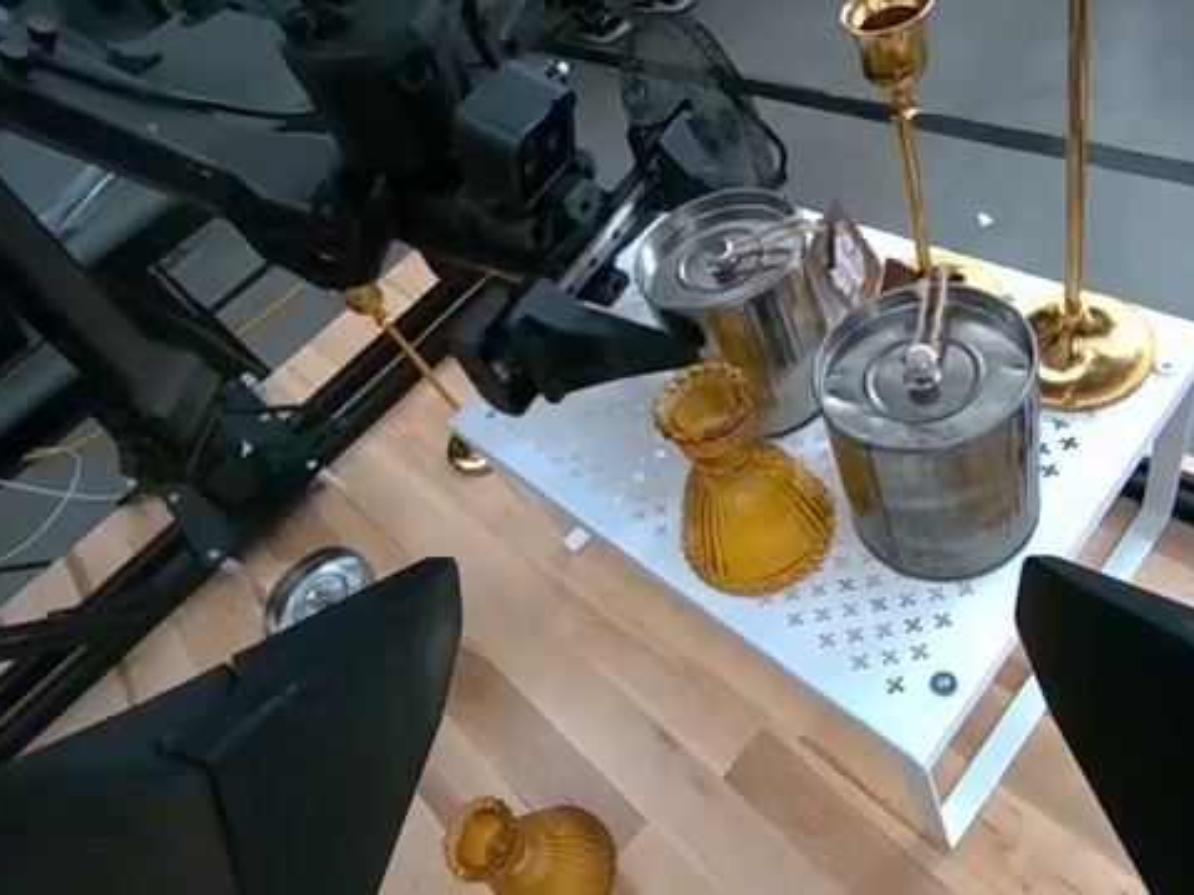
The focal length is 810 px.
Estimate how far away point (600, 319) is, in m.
0.349
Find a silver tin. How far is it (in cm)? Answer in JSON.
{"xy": [939, 446], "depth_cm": 25.8}
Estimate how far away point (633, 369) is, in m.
0.359
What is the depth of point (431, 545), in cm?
64.0
